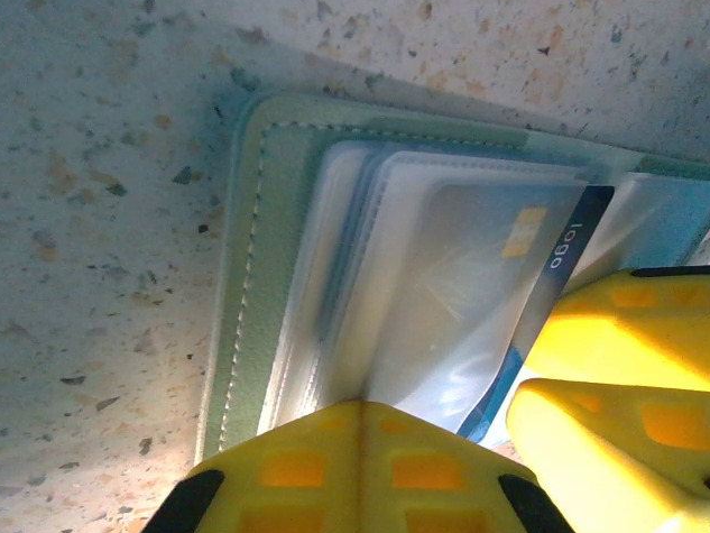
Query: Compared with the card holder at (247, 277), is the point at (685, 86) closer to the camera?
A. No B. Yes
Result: A
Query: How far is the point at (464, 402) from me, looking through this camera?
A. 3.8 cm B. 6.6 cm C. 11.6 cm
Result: C
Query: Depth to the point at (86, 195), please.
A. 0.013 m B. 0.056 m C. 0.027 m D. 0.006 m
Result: B
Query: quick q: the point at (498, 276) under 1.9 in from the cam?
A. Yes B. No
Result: B
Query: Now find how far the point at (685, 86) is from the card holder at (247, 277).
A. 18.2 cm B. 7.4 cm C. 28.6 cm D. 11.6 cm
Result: D
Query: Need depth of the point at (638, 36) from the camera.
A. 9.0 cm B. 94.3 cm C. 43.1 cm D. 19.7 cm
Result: A
